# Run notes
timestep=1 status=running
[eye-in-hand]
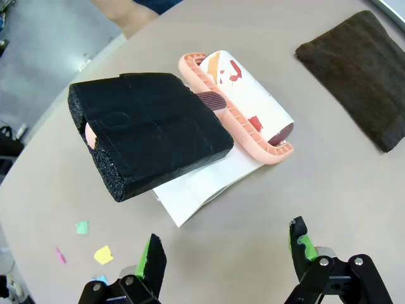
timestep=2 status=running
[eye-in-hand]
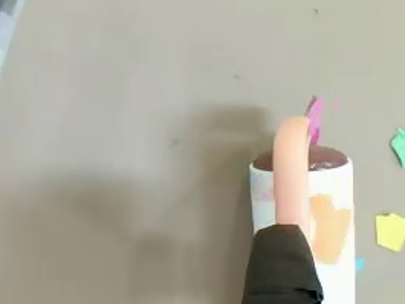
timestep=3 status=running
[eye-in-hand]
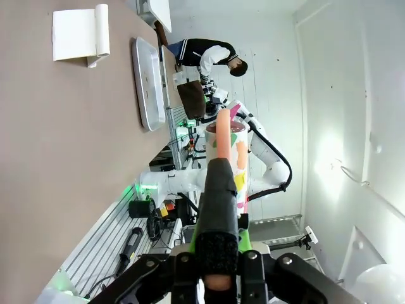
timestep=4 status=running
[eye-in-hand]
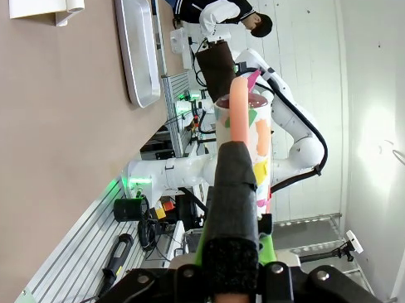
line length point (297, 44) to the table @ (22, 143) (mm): 3849
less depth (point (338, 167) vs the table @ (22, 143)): table @ (22, 143)
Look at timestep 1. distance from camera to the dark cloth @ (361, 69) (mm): 224
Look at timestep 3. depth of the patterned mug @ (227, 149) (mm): 177
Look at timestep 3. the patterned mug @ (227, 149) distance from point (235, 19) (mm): 4098
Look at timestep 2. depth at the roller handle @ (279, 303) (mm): 121
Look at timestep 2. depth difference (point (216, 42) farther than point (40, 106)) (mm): 34
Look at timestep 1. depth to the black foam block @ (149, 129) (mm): 125
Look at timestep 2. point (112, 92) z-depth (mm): 218
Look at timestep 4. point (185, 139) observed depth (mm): 2588
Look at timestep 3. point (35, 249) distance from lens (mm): 253
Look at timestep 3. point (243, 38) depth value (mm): 3569
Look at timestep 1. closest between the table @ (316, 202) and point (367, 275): point (367, 275)
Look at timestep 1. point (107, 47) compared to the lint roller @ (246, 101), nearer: lint roller @ (246, 101)
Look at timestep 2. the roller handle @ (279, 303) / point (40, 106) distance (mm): 126
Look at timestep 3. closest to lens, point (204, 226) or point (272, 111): point (204, 226)
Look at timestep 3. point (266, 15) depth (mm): 3398
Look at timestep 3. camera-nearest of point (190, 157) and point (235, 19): point (190, 157)
